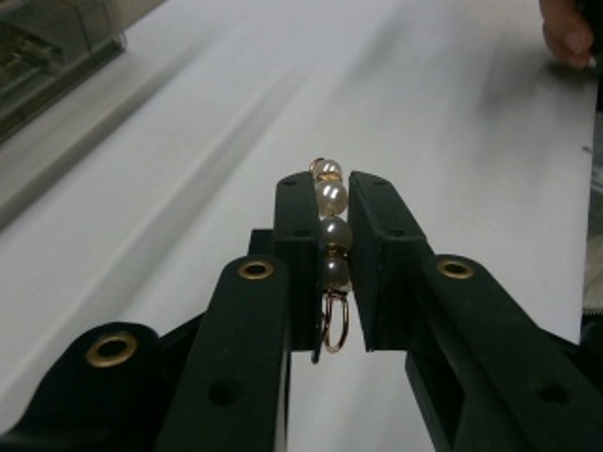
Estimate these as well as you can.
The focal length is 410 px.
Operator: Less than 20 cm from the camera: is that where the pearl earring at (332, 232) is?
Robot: Yes.
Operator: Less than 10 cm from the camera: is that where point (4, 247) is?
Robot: No.
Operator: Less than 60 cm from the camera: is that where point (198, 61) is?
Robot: Yes.
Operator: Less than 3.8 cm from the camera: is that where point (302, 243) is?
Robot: No.
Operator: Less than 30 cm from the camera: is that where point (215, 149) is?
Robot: Yes.
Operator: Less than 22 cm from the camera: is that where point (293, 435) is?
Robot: Yes.
